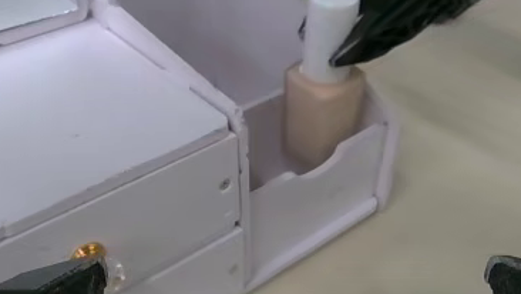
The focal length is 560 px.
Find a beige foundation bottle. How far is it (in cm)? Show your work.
Pixel: (323, 96)
Opposite edges: (286, 74), (363, 74)
Apparent size = 363 - 286 = 77 px
True size: about 4.3 cm
Depth = focal length * true size / apparent size = 560 * 4.3 / 77 = 31.3 cm
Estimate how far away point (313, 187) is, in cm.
31.1
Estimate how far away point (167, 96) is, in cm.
25.0
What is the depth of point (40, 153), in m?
0.224
